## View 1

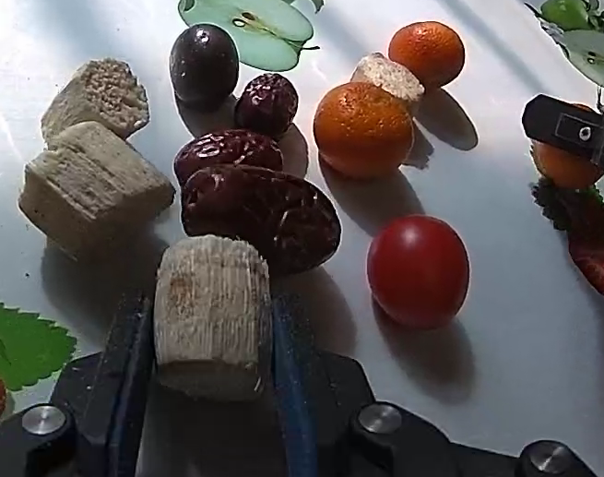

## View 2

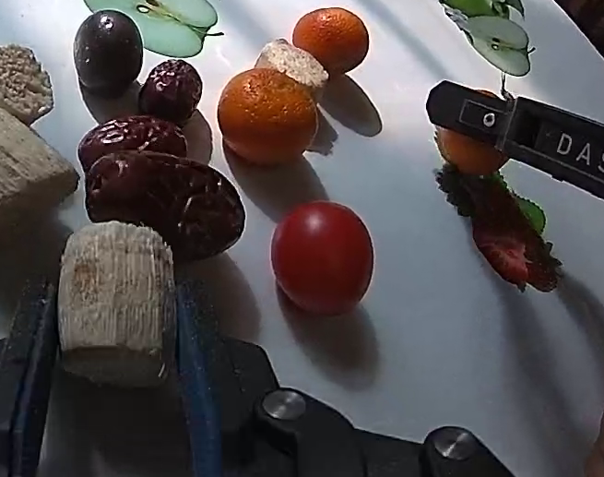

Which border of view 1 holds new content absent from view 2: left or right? left
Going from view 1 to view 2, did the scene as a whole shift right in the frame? no
